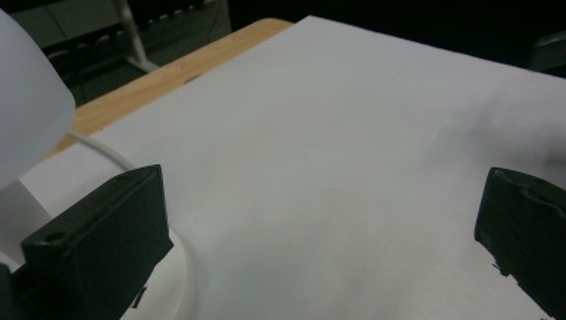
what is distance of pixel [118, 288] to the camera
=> Looks like 2.7in.
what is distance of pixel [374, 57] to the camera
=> Looks like 18.0in.
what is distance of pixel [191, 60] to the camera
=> Looks like 19.5in.
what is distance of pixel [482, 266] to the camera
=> Looks like 8.8in.
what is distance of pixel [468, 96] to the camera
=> Looks like 15.0in.
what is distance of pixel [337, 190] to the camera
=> Looks like 11.0in.
